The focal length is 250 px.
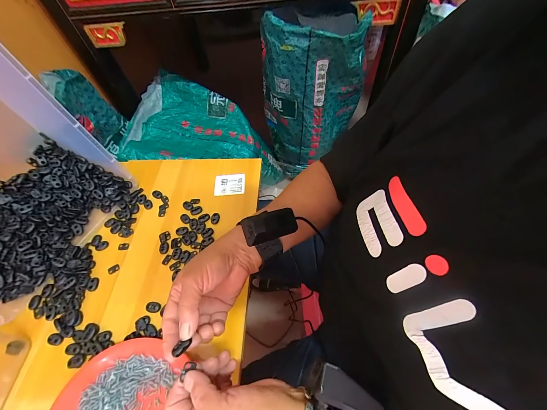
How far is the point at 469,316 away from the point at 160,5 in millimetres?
809

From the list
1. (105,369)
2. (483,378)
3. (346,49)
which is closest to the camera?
(483,378)

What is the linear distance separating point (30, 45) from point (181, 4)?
17.70 inches

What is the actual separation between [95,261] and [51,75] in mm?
572

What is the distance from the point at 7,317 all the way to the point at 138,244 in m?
0.206

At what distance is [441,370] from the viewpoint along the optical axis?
17.6 cm

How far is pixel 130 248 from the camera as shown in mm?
432

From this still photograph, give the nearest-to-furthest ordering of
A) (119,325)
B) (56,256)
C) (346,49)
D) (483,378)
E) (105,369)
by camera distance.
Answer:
1. (483,378)
2. (105,369)
3. (119,325)
4. (56,256)
5. (346,49)

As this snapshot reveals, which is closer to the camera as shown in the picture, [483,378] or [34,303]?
[483,378]

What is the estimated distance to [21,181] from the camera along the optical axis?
1.438ft

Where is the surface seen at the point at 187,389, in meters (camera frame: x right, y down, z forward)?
(-0.080, 0.172, 0.233)

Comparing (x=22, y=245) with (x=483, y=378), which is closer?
(x=483, y=378)

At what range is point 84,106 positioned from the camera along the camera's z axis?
2.318 ft

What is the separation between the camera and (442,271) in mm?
183

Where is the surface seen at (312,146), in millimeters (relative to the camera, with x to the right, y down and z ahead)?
(136, -205, 874)

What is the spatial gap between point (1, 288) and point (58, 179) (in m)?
0.194

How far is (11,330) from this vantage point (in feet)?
1.212

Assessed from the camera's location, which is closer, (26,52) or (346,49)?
(346,49)

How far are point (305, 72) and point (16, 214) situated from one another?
66.4 centimetres

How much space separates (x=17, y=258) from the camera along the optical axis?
1.298ft

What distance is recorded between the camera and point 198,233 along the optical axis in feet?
1.423

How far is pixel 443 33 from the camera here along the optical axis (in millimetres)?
221

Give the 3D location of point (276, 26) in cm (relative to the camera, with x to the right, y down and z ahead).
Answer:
(0.6, -40.6, 56.4)
